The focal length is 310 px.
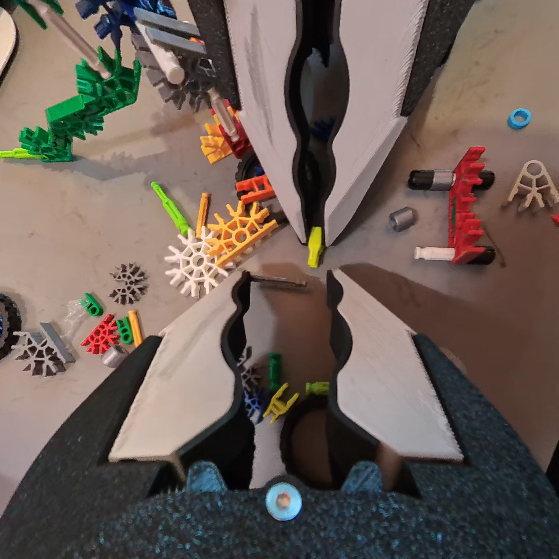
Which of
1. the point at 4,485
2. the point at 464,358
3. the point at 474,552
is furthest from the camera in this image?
the point at 4,485

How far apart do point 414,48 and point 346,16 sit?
22mm

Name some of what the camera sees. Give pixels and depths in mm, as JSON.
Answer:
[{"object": "thin grey rod", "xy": [280, 282], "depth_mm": 157}, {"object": "white snowflake connector", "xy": [195, 261], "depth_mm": 167}, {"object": "orange connector", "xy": [240, 234], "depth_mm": 162}]

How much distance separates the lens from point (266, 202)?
0.563ft

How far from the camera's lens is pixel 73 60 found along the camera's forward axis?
215 mm

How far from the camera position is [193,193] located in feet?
0.59

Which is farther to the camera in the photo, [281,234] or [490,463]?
[281,234]

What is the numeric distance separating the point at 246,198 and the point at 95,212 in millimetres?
95

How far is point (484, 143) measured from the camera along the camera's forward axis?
0.16 metres

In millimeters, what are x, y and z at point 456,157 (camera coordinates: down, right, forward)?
(-61, 92, 160)

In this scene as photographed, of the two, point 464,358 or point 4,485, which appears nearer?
point 464,358

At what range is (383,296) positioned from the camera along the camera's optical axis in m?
0.15

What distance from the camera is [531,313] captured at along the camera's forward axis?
139 mm

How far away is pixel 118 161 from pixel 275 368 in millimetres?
153

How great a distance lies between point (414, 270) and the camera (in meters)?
0.15

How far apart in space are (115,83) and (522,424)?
237 mm

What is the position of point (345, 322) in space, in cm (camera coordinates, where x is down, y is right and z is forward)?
(1.4, 2.2, 9.7)

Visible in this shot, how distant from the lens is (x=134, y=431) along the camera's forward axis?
0.07 metres
